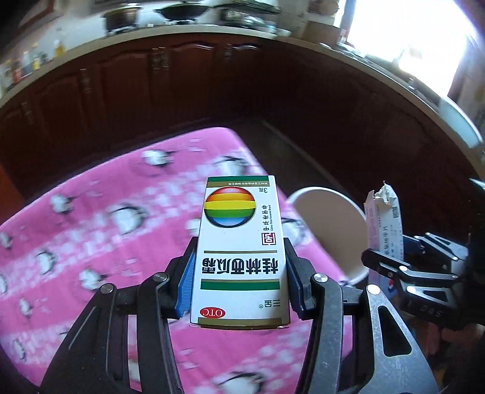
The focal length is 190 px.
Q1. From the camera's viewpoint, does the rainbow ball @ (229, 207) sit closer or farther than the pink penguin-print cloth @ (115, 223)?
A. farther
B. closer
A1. B. closer

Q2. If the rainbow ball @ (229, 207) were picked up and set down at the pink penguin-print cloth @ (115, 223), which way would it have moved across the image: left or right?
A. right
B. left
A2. B. left

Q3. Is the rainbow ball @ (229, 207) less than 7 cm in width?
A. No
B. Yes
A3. B. Yes

